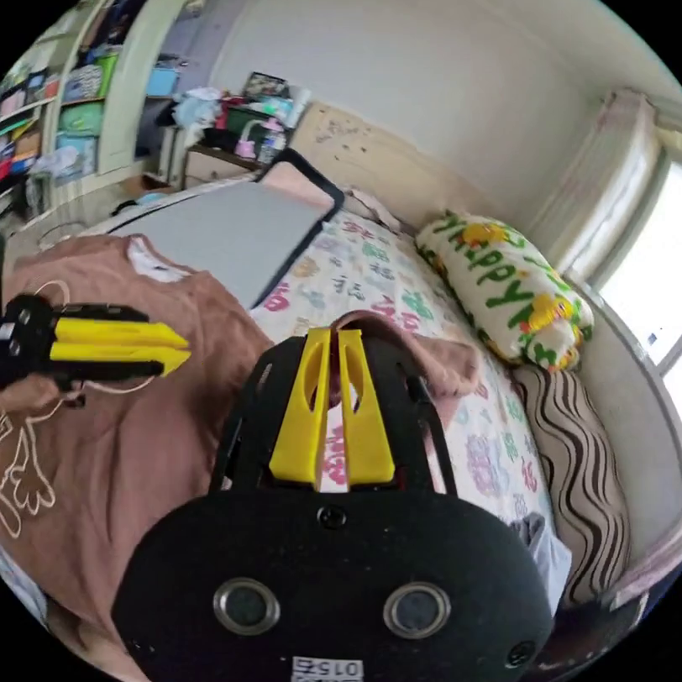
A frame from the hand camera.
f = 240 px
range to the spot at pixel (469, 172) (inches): 53.4
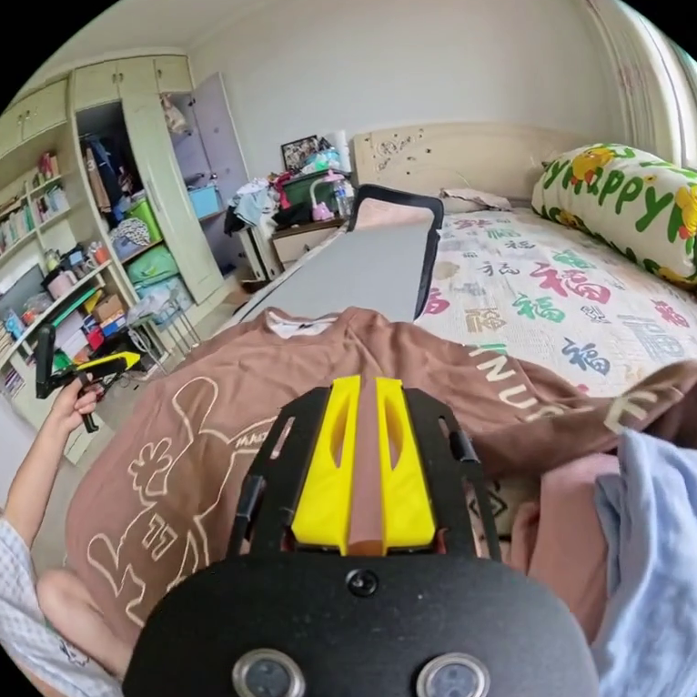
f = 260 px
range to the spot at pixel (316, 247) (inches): 44.7
